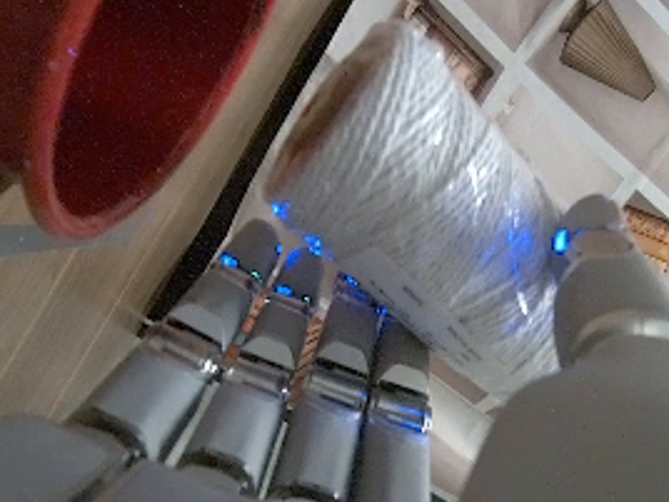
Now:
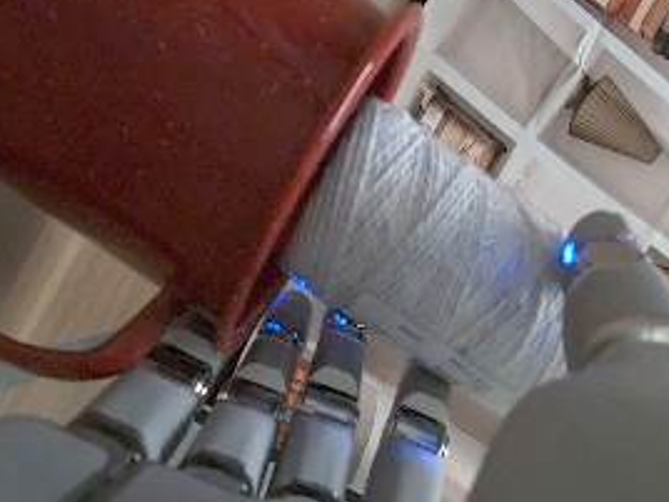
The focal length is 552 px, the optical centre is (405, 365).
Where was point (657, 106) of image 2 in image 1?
[656, 37]
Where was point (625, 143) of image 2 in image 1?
[617, 76]
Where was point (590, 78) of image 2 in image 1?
[587, 0]
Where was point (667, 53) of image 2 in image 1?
out of view
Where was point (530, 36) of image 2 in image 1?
out of view
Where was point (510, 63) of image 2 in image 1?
out of view
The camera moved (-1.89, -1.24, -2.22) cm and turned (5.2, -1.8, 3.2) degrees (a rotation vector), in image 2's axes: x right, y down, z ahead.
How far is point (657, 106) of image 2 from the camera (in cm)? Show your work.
Match in image 1: (656, 37)
Lens distortion: small, but non-square pixels can throw off triangulation
Estimated depth ≈ 70.8 cm
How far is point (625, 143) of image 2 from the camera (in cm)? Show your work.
Match in image 1: (617, 76)
Lens distortion: small, but non-square pixels can throw off triangulation
Estimated depth ≈ 71.5 cm
